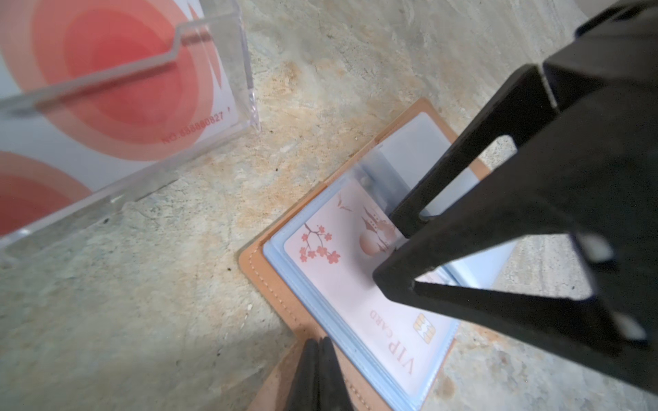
So how far away from us is the open tan leather card holder at pixel 269,289 in this picture, in cm?

9.5 cm

Roughly how far is the surface at 391,136 from the surface at 382,73 in the actual scene, in cm?

4.7 cm

Which is closer: the marble tabletop at pixel 143,285, the surface at 484,142?

The marble tabletop at pixel 143,285

Is the surface at 300,261 or is the surface at 382,73 the farther one from the camera?

The surface at 382,73

